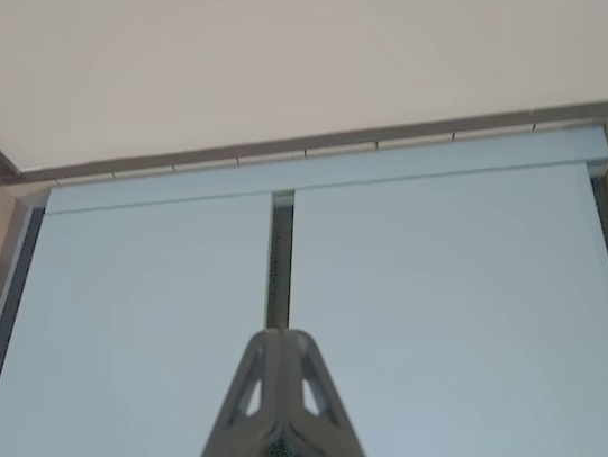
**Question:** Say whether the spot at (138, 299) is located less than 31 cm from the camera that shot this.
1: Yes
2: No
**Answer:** 2

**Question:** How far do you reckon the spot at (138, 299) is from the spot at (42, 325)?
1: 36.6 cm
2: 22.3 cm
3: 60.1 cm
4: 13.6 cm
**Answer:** 4

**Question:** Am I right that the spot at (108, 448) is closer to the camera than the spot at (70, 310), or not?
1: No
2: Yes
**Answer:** 2

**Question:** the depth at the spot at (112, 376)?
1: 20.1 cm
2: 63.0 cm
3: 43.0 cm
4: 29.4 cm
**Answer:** 2

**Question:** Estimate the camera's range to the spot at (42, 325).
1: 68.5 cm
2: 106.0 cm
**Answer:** 1

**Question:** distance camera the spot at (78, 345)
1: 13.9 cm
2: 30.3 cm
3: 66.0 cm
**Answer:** 3

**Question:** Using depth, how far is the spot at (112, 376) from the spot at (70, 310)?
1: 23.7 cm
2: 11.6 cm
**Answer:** 2

